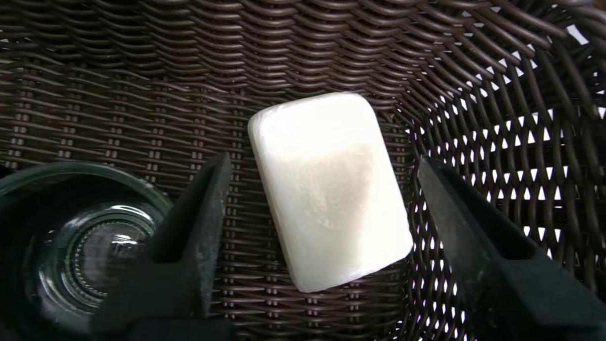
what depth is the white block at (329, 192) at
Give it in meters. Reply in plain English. The range from the camera to the white block at (329, 192) is 0.156 meters.
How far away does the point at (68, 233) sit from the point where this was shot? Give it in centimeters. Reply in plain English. From the viewpoint of this photo, the point at (68, 233) is 13.9 centimeters away.
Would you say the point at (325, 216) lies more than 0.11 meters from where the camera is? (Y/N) Y
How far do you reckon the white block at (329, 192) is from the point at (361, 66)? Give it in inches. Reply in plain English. The direct distance between the white block at (329, 192) and the point at (361, 66) works out to 2.6 inches.
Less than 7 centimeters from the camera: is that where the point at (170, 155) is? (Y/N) N
